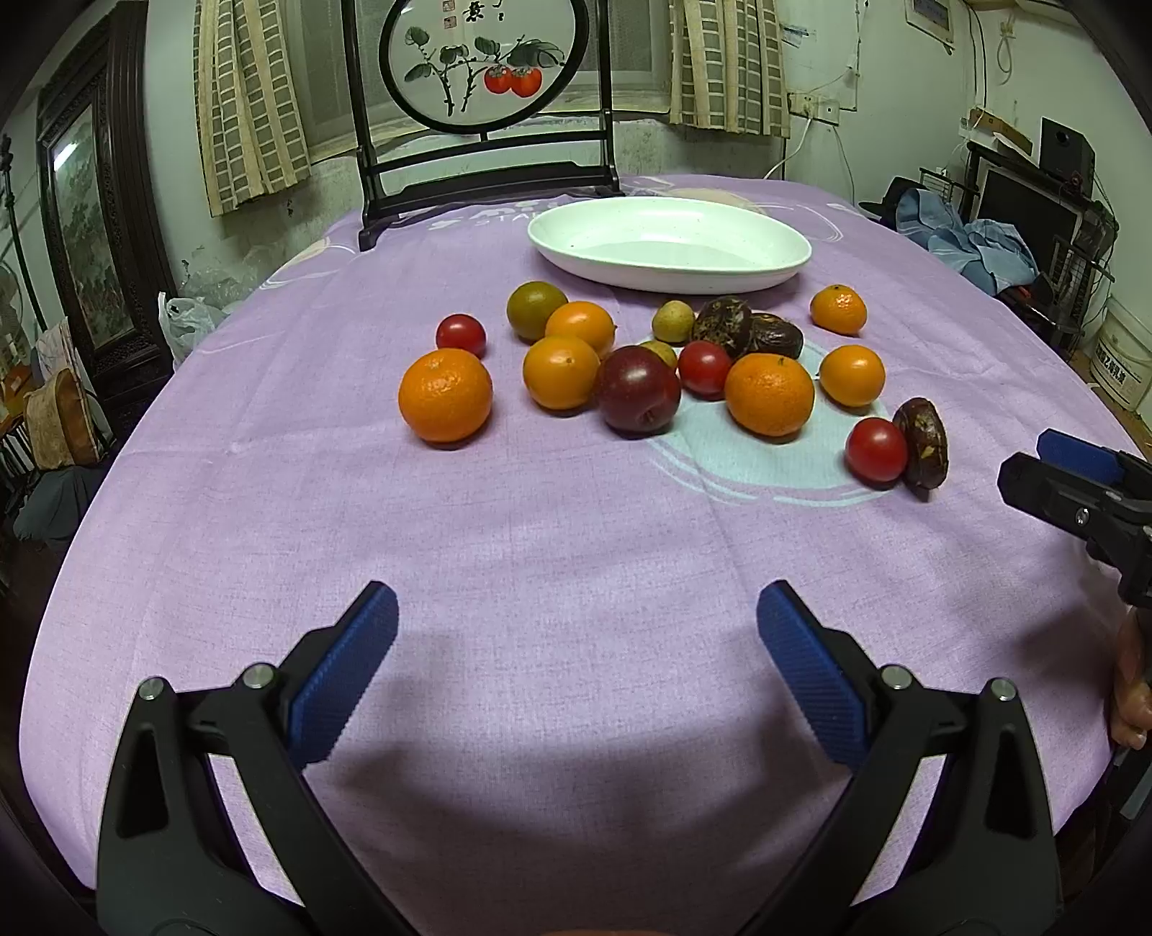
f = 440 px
What does the dark red plum measure across?
The width across the dark red plum works out to 1.5 in.

how far apart the purple tablecloth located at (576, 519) and the dark red plum located at (638, 389)
The segment joining the purple tablecloth and the dark red plum has a length of 2.3 in.

I'm trying to tell which is farther from the camera, the purple tablecloth or the white oval dish.
In this photo, of the purple tablecloth and the white oval dish, the more distant one is the white oval dish.

